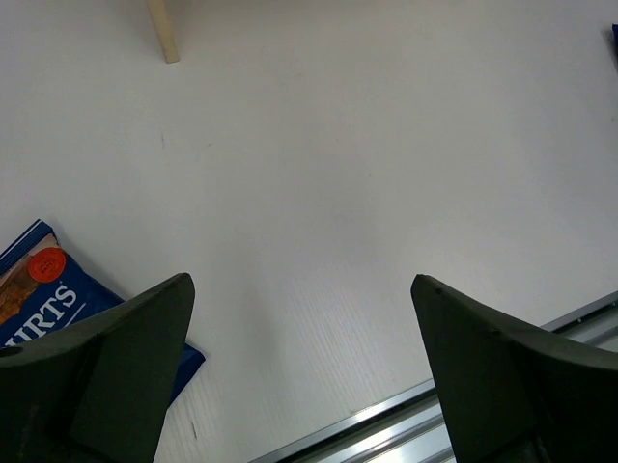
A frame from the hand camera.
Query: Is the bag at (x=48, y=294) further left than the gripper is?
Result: yep
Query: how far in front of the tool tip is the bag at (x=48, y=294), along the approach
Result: 0.080 metres
